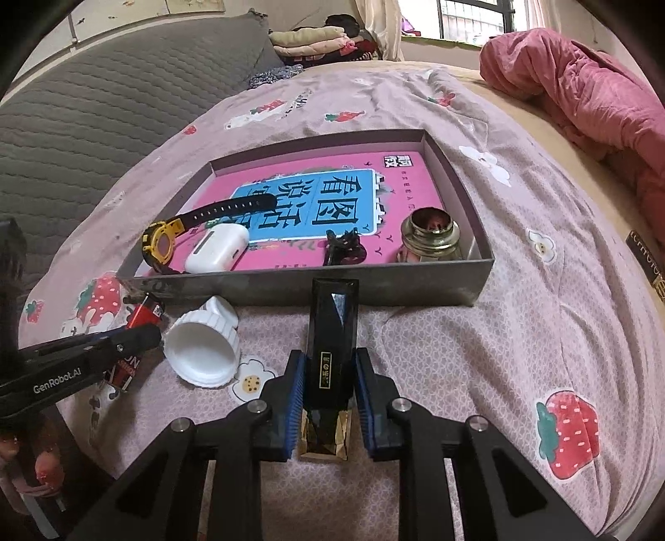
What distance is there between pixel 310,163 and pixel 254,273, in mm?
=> roughly 210 mm
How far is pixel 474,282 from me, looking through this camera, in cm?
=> Its depth is about 13.0 cm.
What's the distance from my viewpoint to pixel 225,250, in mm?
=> Somewhere near 180 mm.
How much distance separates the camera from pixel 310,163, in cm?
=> The camera is 29.0 cm from pixel 310,163.
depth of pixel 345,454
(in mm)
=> 101 mm from the camera.
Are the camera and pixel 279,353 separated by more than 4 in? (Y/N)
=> Y
